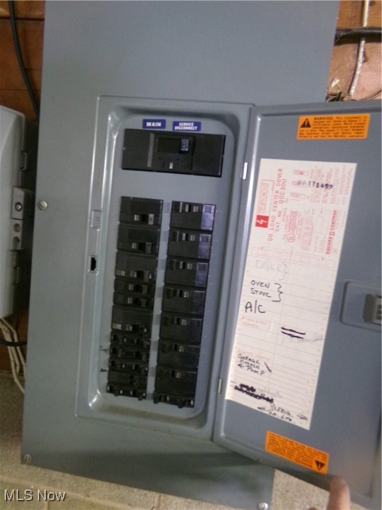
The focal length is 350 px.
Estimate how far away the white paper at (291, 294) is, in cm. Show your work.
Edge pixels: (308, 161), (263, 413)
True span ≈ 31.0 cm
Span in pixels = √((308 - 263)² + (413 - 161)²) = 256 px
Depth = focal length × true span / span in pixels = 350 × 31.0 / 256 = 42.4 cm
